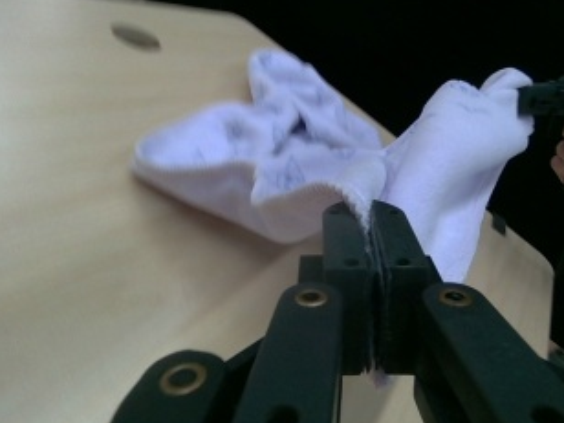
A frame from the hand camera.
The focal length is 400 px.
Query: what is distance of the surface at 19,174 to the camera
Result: 25.1 cm
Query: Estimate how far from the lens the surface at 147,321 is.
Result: 21.7 cm
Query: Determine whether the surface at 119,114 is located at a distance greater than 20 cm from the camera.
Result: yes
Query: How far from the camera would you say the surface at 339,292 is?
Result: 8.0 cm
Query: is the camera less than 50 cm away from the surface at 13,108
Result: yes
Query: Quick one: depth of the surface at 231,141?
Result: 34.9 cm
